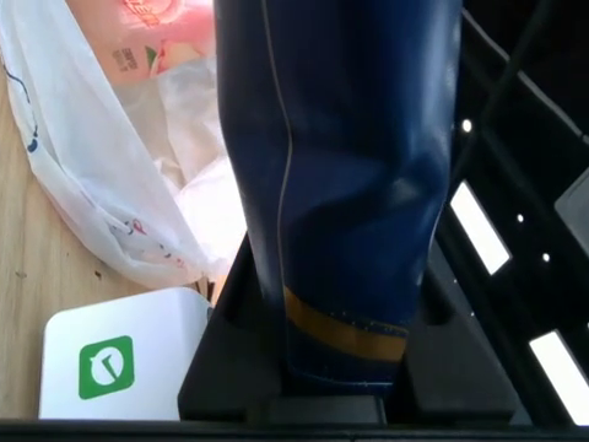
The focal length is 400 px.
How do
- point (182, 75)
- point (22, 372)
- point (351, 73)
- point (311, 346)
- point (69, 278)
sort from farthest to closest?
point (182, 75), point (69, 278), point (22, 372), point (311, 346), point (351, 73)

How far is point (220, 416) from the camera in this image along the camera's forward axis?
65 mm

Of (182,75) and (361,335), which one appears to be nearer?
(361,335)

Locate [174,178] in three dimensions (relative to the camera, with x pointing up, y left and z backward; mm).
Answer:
(38, 108, -364)

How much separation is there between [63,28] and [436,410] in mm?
186

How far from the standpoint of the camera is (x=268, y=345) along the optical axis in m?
0.075

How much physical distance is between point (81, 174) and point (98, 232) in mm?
27

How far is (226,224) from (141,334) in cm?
18.1

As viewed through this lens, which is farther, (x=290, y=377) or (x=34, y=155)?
(x=34, y=155)

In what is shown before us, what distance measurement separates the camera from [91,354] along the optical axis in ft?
0.430

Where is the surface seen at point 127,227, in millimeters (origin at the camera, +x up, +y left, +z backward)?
(-4, 86, -207)

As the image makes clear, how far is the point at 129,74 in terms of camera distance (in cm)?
31.6

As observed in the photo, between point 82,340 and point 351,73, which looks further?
point 82,340

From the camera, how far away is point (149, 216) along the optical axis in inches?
8.32

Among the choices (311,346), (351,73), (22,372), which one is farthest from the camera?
(22,372)

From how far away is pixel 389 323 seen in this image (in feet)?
0.206

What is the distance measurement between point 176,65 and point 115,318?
27.3 cm

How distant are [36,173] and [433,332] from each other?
0.497ft

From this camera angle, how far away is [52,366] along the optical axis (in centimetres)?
12.7

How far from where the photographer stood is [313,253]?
56 mm

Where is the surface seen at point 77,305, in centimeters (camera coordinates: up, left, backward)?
(-3.3, 8.4, -15.5)

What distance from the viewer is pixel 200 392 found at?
0.218 ft
